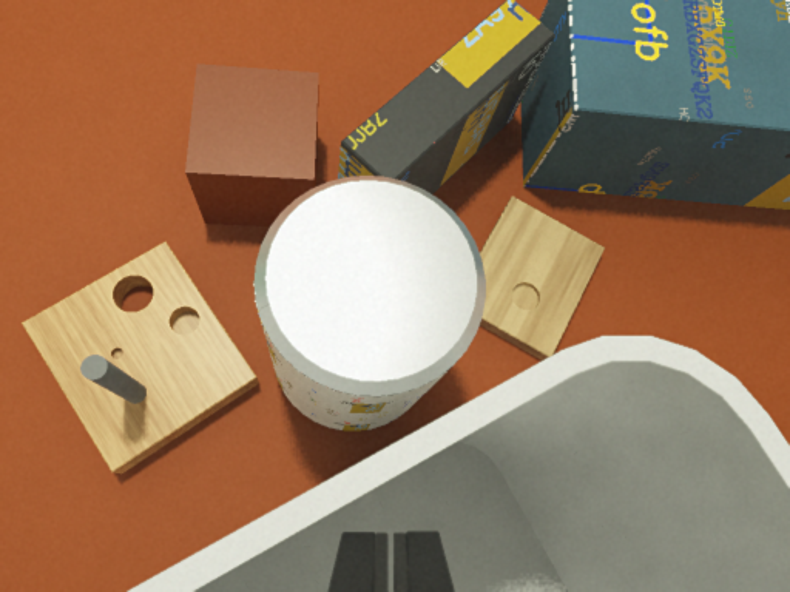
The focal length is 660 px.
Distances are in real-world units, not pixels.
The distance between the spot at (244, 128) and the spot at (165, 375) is 11 cm.
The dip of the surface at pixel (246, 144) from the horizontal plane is 0°.
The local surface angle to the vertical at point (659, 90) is 90°.
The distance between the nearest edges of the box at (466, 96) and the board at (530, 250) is 3 cm.
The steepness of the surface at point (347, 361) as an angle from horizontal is 0°.
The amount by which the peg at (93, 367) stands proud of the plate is 6 cm.
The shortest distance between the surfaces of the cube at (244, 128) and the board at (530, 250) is 8 cm.
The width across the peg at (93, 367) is 1 cm.
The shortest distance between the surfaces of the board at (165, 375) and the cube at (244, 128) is 2 cm.
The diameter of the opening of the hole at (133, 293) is 2 cm.
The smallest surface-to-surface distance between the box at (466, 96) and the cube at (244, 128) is 1 cm.
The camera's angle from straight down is 19°.
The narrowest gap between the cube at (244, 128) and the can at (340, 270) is 3 cm.
